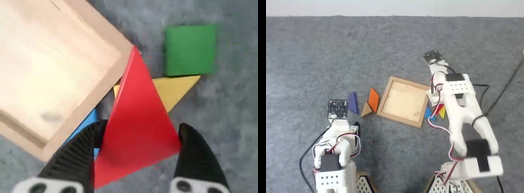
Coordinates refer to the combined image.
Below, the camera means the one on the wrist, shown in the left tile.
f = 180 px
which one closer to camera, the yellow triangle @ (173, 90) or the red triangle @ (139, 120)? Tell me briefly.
The red triangle is the nearer one.
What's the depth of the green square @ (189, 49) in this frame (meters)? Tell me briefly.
Somewhere near 0.14m.
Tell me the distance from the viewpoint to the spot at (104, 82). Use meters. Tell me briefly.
0.15m, roughly.
